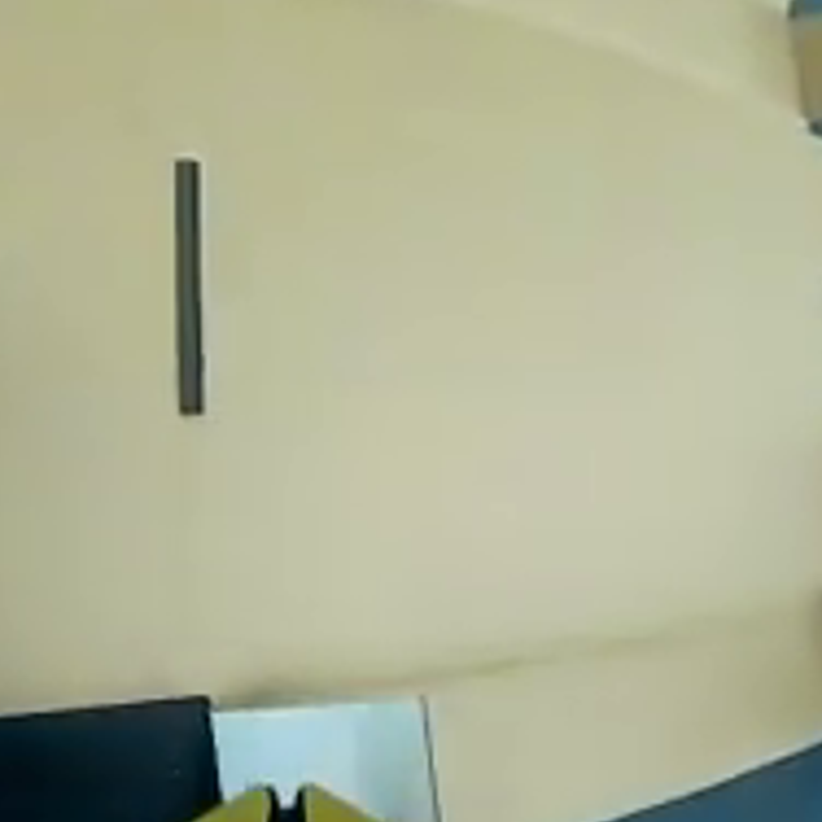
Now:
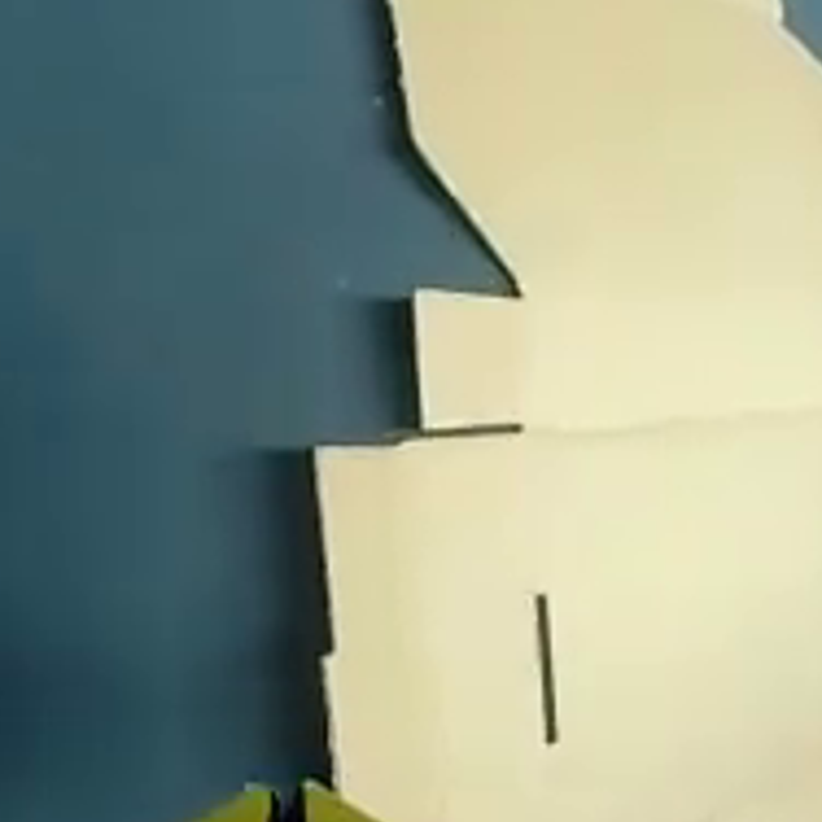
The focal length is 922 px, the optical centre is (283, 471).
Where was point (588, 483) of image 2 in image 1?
[293, 18]
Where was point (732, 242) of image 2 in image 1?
out of view
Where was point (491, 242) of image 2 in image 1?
out of view
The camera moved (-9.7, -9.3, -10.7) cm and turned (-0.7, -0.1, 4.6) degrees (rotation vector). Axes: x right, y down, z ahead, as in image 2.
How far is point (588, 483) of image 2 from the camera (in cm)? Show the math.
Match in image 1: (293, 18)
Lens distortion: too large to triangulate
Depth ≈ 26.8 cm
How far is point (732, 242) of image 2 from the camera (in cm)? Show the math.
Match in image 1: out of view, so can't triangulate
Depth ≈ 30.7 cm
